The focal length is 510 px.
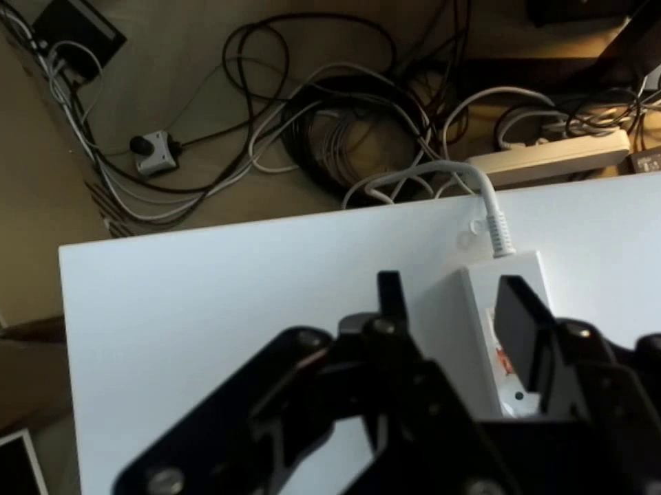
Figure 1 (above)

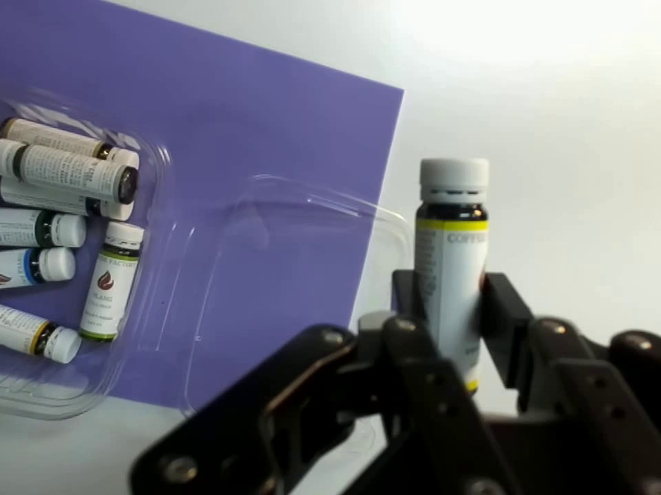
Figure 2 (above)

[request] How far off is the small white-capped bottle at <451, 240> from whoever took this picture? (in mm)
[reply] 151 millimeters.
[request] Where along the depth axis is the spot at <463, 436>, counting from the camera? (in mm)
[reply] 79 millimeters.
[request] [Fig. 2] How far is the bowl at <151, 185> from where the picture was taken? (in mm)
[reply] 354 millimeters.
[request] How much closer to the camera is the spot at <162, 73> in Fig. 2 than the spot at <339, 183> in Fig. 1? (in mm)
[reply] 751 millimeters.
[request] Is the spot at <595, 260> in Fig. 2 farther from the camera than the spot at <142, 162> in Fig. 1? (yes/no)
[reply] No.
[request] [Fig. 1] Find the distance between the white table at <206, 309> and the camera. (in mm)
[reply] 385 millimeters.
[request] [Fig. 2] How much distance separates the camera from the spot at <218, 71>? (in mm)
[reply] 351 millimeters.
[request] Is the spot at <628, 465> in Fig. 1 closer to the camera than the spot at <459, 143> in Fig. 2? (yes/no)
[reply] Yes.
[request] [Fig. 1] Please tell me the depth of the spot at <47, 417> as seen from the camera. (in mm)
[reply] 1087 millimeters.
